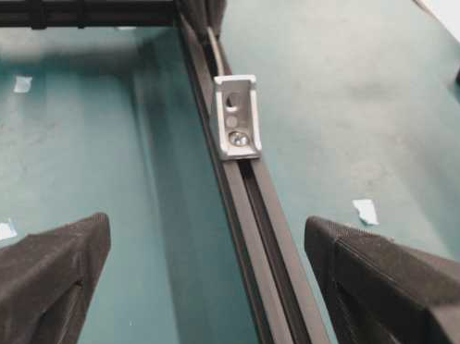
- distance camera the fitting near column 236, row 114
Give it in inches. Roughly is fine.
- Maybe 10 inches.
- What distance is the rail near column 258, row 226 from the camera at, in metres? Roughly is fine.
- About 0.23 metres from the camera.
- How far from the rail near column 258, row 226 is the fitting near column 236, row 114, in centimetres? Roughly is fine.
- Approximately 6 centimetres.
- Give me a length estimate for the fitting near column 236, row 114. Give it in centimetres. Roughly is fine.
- Roughly 4 centimetres.
